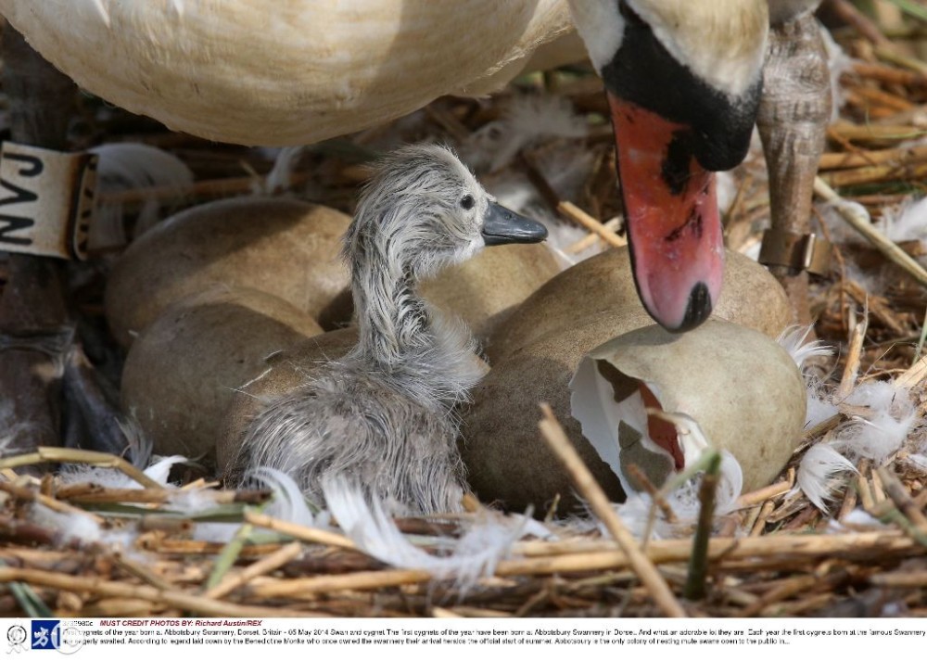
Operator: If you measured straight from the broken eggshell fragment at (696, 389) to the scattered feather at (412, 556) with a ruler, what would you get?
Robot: 14.4 cm.
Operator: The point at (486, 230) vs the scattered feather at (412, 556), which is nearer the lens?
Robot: The scattered feather at (412, 556).
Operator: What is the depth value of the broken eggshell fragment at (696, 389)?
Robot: 81.9 cm.
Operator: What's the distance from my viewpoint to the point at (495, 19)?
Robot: 87.2 cm.
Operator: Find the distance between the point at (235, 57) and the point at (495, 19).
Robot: 11.8 cm.
